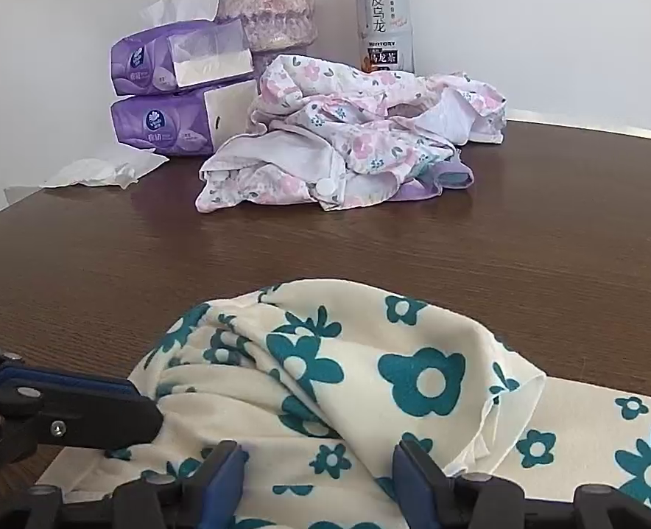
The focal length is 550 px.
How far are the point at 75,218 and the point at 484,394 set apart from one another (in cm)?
40.3

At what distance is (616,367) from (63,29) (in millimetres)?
1074

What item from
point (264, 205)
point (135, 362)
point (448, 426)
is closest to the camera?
point (448, 426)

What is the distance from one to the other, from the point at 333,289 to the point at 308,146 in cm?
23.4

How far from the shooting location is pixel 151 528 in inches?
2.84

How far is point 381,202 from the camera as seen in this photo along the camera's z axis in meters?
0.393

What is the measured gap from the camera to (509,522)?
0.076 meters

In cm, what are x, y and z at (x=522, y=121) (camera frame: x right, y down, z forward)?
(22.4, -16.7, 59.0)

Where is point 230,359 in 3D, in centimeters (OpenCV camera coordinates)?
(-3.4, 3.3, 19.1)

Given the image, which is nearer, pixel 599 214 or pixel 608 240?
pixel 608 240

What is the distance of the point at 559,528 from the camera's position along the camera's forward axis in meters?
0.079

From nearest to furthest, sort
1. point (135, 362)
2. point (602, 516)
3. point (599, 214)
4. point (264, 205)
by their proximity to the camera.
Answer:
point (602, 516), point (135, 362), point (599, 214), point (264, 205)

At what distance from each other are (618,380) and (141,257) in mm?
292

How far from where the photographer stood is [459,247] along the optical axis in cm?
32.0

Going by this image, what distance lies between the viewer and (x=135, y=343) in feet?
0.859

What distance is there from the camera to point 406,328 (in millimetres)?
187

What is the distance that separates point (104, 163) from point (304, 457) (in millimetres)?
495

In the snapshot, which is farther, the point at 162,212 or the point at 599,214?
the point at 162,212

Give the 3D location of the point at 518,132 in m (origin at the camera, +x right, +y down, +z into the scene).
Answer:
(0.202, -0.142, 0.548)

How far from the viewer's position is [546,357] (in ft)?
0.726

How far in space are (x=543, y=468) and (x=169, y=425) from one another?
12.2cm

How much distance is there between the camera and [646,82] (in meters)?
0.521

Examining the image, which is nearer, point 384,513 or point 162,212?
point 384,513
